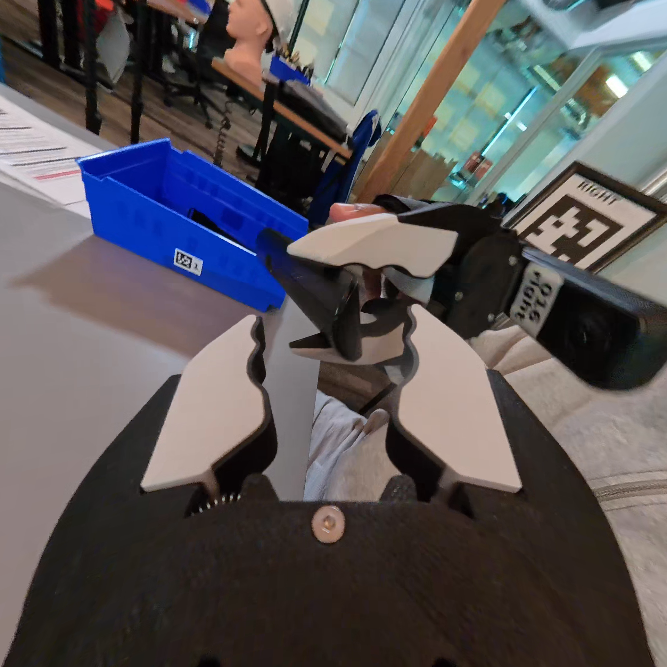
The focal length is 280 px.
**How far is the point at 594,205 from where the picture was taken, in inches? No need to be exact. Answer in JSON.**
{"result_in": 26}

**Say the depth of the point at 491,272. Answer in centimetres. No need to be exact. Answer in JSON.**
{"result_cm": 17}

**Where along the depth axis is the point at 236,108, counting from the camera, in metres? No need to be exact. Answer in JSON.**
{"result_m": 3.94}

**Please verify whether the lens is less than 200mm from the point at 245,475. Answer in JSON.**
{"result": true}

